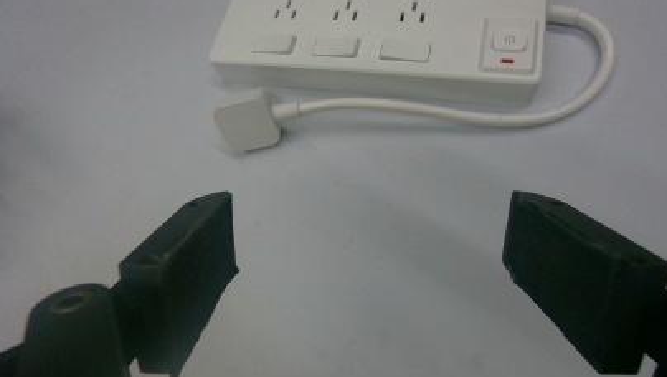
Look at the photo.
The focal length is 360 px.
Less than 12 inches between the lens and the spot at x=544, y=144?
yes

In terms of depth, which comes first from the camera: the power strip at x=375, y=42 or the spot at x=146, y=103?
the power strip at x=375, y=42

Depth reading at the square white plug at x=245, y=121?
8.8 inches

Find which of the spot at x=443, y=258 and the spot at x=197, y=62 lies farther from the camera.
the spot at x=197, y=62

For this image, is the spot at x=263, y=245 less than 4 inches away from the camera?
no

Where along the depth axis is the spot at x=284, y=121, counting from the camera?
9.0 inches

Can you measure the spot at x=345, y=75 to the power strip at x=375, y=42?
1.1 inches

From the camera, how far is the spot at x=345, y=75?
8.9 inches

